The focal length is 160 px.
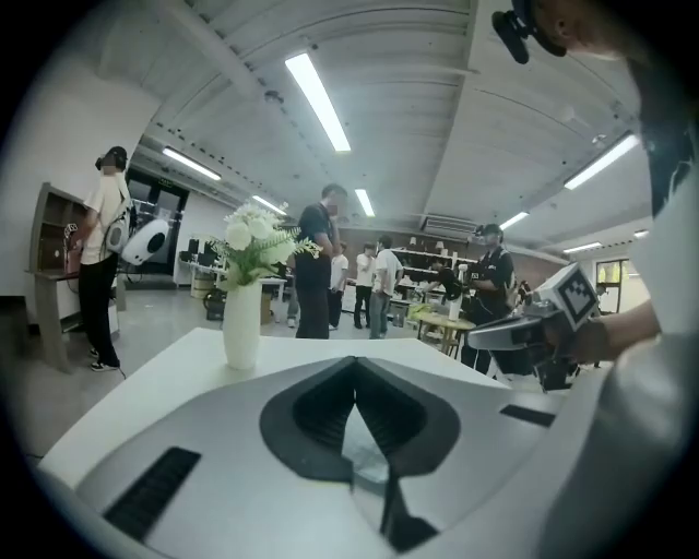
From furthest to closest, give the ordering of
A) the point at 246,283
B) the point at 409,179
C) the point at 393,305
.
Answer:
the point at 393,305 > the point at 409,179 > the point at 246,283

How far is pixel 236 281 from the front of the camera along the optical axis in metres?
0.260

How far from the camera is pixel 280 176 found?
3.041m

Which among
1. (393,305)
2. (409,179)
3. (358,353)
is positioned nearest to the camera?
(358,353)

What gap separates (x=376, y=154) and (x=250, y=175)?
2763 millimetres

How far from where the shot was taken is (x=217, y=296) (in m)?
2.161

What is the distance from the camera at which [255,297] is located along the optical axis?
0.981ft

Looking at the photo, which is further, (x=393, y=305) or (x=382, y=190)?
(x=393, y=305)

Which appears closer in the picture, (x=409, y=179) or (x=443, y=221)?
(x=409, y=179)

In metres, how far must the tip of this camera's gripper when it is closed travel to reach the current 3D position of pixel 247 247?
0.241

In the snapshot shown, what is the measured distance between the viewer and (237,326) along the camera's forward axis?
0.884ft

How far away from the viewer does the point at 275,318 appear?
2.739 metres

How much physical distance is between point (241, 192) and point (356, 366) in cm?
502.6

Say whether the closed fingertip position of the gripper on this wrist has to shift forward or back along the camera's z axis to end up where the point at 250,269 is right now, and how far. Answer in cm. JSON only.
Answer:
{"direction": "forward", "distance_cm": 15.7}

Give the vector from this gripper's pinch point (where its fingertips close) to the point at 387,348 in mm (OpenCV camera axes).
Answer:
(112, 188, 427)

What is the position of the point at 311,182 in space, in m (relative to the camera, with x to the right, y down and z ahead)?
(-0.893, -2.119, 3.278)

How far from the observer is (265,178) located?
10.215 feet

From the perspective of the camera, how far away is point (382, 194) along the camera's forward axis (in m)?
3.430

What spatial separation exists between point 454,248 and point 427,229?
0.914 m

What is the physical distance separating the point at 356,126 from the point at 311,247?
7.514 feet

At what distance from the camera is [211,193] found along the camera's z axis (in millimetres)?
3211

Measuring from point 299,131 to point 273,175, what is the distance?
1.515 metres

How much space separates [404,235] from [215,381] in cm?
478.9

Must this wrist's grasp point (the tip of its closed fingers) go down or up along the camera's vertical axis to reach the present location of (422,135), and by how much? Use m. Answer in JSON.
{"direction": "up", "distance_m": 1.913}

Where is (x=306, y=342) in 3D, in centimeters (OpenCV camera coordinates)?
(-14.5, 20.0, 49.0)

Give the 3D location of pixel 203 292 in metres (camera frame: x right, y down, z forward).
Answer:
(-3.177, 0.281, 2.821)

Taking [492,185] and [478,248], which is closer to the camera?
[492,185]
